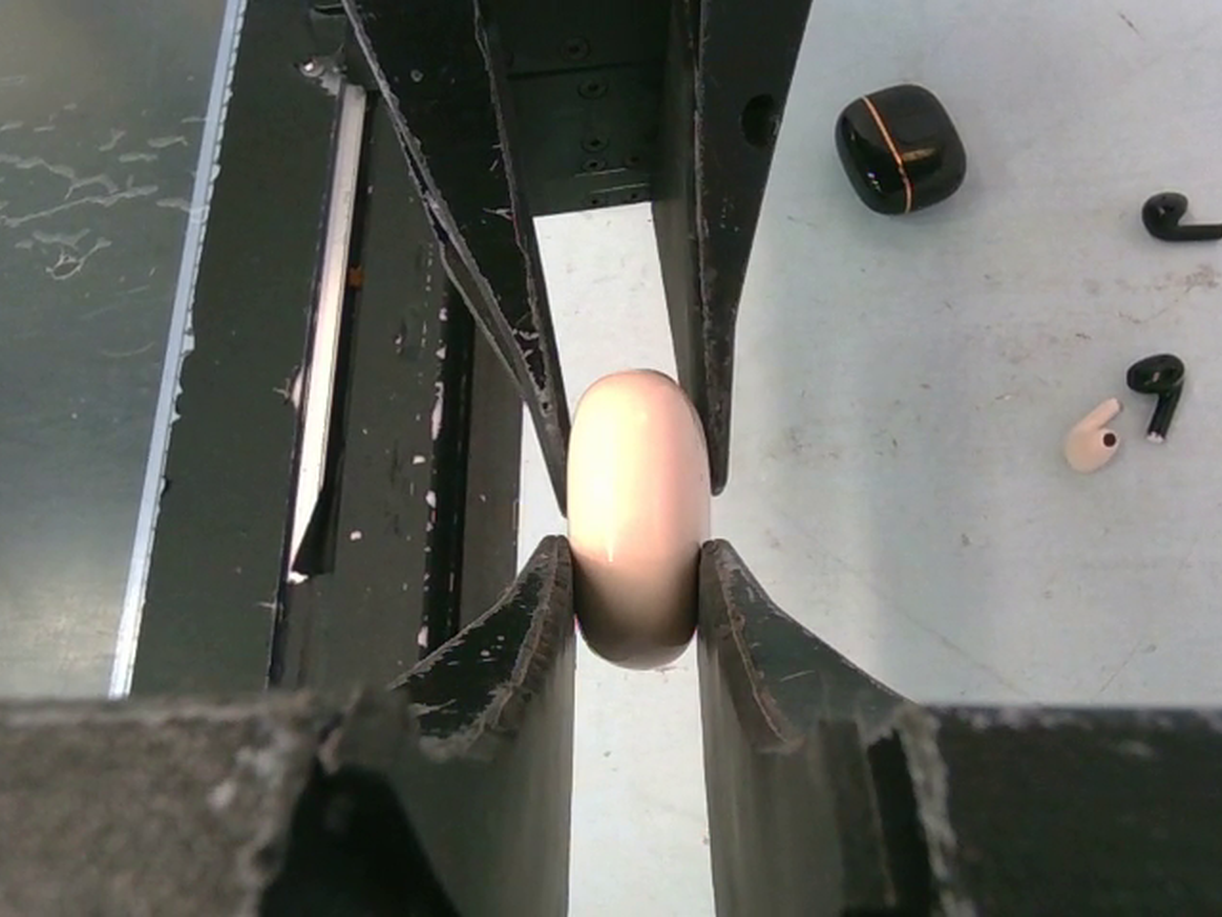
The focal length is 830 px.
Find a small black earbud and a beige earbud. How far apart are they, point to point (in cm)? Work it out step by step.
Small black earbud: pixel (1156, 377), depth ~ 29.6 cm
Beige earbud: pixel (1093, 440), depth ~ 28.6 cm
Difference across the image ~ 3.7 cm
Depth difference = 29.6 - 28.6 = 1.0 cm
Straight-line distance = sqrt(difference across the image**2 + depth difference**2) = sqrt(3.7**2 + 1.0**2) = 3.8 cm
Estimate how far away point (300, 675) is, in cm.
31.3
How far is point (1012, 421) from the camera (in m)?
0.31
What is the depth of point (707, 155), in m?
0.15
